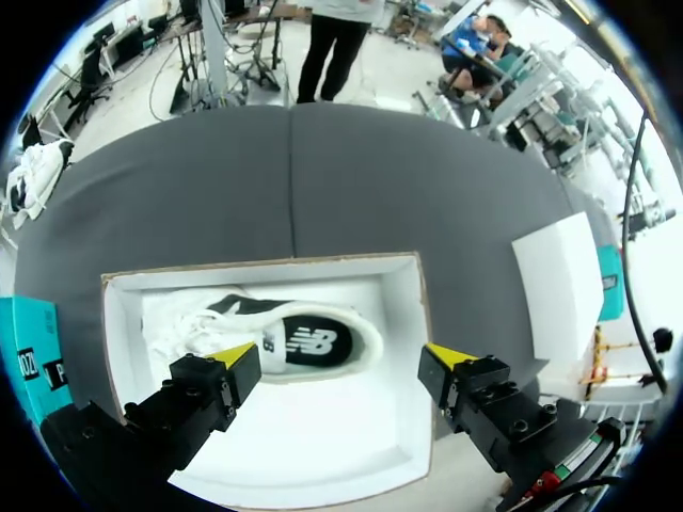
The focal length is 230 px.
the depth at pixel x=374, y=166?
[a] 740 mm
[b] 374 mm
-> b
Depth ordering question: pixel x=327, y=372 in front of pixel x=237, y=145 relative to the camera?
[a] No
[b] Yes
-> b
I want to know how far pixel x=318, y=372 is from the camera.
[a] 771 mm
[b] 203 mm
[c] 1501 mm
[d] 396 mm
-> b
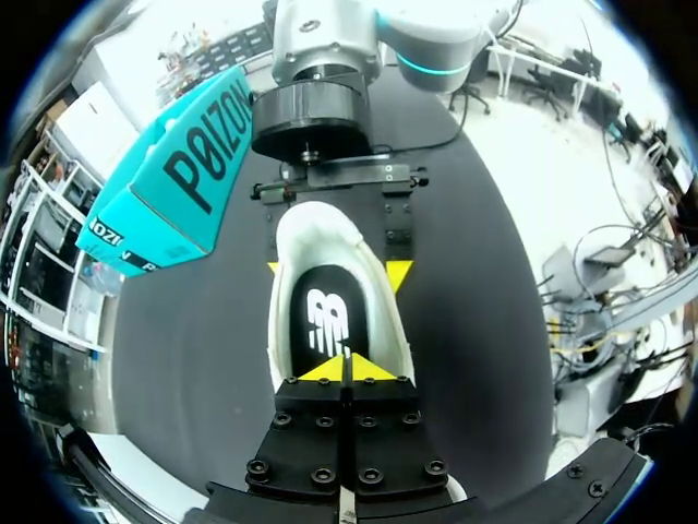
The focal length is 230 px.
the depth at pixel x=334, y=197?
[a] 482 mm
[b] 270 mm
-> b
Depth ordering question: pixel x=165, y=325 in front of pixel x=343, y=161 relative to the camera?
[a] Yes
[b] No
-> b
I want to know how far pixel x=402, y=155 is from the camera.
[a] 58 mm
[b] 99 mm
[c] 292 mm
[d] 170 mm
-> c
